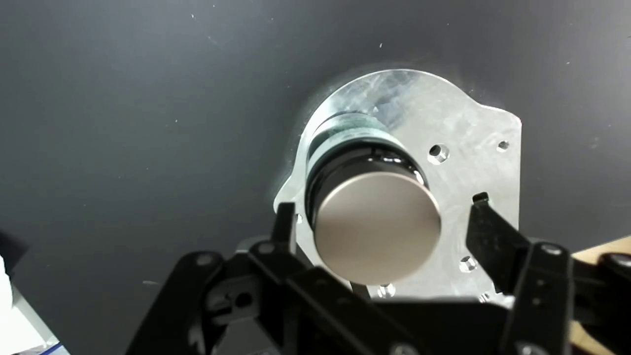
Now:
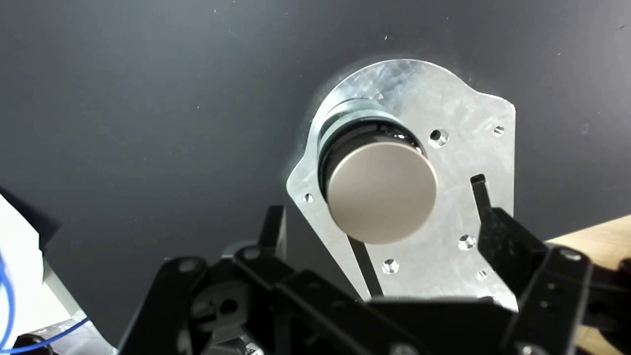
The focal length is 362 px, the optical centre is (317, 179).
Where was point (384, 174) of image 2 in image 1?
[380, 209]
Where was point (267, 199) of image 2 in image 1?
[254, 216]
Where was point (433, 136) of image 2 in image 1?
[432, 151]
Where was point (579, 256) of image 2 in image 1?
on the gripper
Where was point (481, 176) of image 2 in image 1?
[484, 195]
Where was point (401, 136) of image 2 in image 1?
[397, 160]
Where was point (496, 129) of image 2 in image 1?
[500, 144]
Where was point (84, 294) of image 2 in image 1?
[57, 320]
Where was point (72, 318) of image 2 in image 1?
[46, 343]
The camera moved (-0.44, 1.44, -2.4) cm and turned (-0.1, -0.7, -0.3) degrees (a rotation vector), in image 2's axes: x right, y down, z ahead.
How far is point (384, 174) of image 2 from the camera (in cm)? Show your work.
In image 1: (380, 209)
Lens distortion: small
Corrected for the turn = (380, 209) rotated by (0.1, 0.7, 0.3) degrees = (384, 209)
Disparity in y = 209 - 174 = 35 px
Pixels from centre = 209 - 179 = 30 px
Depth = (focal length × move down - pixels from centre × move ahead) / disparity = (362 × 1.44 - 30 × (-2.4)) / 35 = (521.28 - (-72)) / 35 = 593.28 / 35 = 17.0 cm
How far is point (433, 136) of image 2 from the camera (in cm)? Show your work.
In image 1: (432, 151)
Lens distortion: small
Corrected for the turn = (432, 151) rotated by (0.1, 0.7, 0.3) degrees = (437, 151)
Disparity in y = 151 - 136 = 15 px
Pixels from centre = 151 - 179 = -28 px
Depth = (focal length × move down - pixels from centre × move ahead) / disparity = (362 × 1.44 - (-28) × (-2.4)) / 15 = (521.28 - 67.2) / 15 = 454.08 / 15 = 30.3 cm
